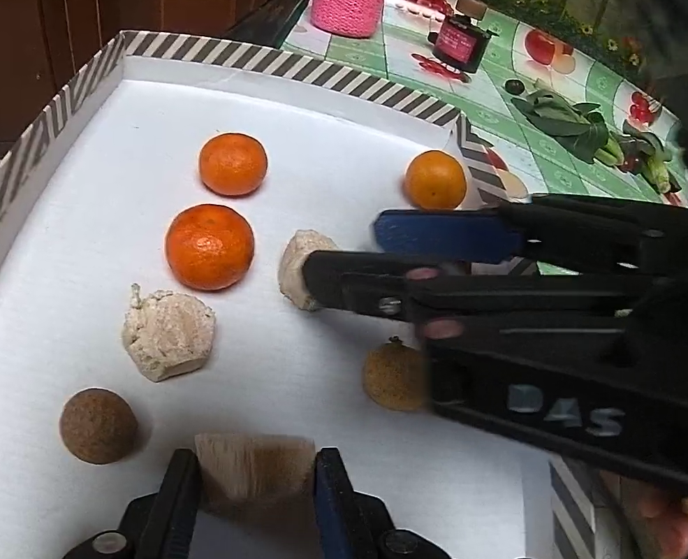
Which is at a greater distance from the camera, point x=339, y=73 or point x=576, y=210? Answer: point x=339, y=73
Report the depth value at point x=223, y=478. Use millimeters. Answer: 97
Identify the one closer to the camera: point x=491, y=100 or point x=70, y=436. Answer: point x=70, y=436
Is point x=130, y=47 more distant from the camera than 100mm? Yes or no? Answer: yes
